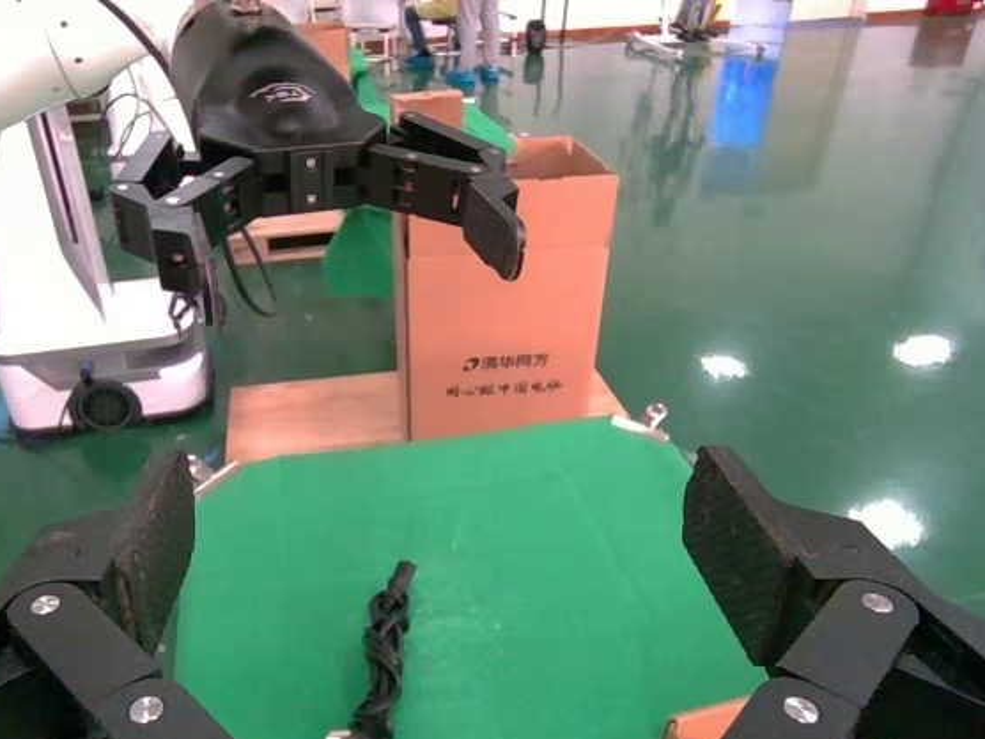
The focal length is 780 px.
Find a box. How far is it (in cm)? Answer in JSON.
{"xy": [502, 335], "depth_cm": 136.8}
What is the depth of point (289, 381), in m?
2.054
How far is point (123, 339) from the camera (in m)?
1.828
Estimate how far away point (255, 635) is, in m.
0.733
